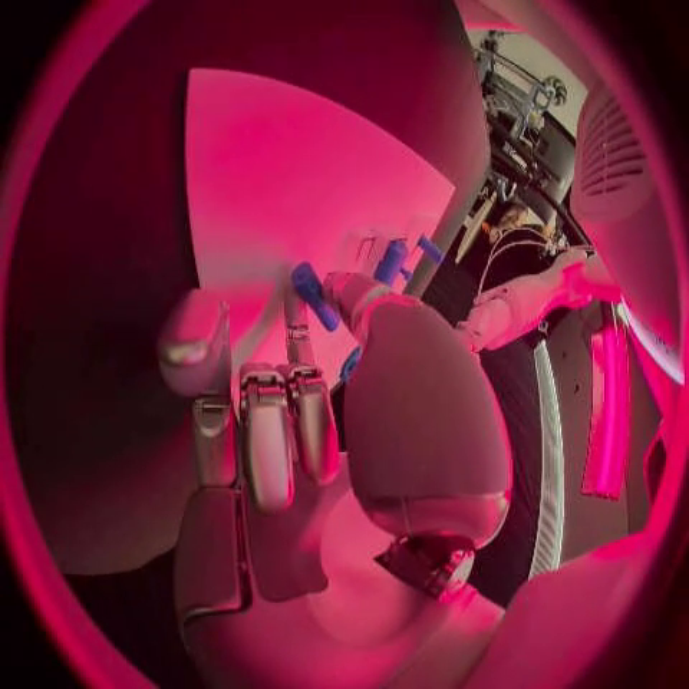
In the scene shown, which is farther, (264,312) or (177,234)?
(264,312)

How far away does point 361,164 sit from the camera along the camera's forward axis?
0.111m

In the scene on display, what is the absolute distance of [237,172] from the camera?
2.53 inches

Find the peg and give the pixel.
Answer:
(312, 294)

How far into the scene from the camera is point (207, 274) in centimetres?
8.2

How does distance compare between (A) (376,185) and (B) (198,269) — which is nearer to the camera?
(B) (198,269)

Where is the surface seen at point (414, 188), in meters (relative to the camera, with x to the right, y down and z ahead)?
(0.083, -0.140, 0.181)

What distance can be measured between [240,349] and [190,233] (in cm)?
8.0

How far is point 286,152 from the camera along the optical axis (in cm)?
7.4

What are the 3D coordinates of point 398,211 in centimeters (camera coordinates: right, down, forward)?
(6.4, -11.7, 18.7)

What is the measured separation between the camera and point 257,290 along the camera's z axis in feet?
0.378

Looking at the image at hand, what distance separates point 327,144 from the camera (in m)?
0.086

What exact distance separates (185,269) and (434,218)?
1.175 ft

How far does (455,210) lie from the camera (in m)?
0.384

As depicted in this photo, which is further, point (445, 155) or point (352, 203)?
point (445, 155)

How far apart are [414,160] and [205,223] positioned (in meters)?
0.185

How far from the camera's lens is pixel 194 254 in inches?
2.80

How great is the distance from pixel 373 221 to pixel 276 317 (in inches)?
4.46
